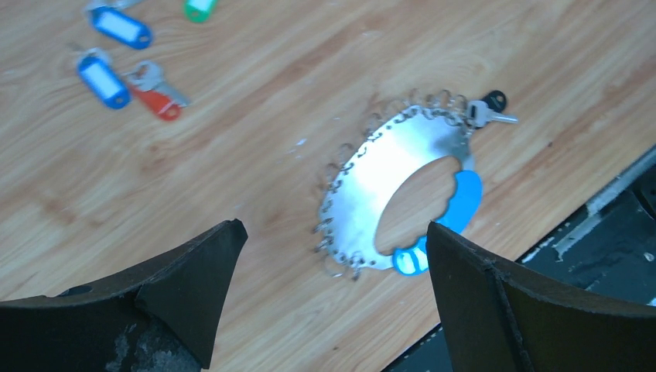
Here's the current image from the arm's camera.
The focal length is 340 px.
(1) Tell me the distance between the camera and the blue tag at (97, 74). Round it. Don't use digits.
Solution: twenty-seven centimetres
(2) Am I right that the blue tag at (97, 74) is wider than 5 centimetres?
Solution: no
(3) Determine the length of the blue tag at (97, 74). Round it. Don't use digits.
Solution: five centimetres
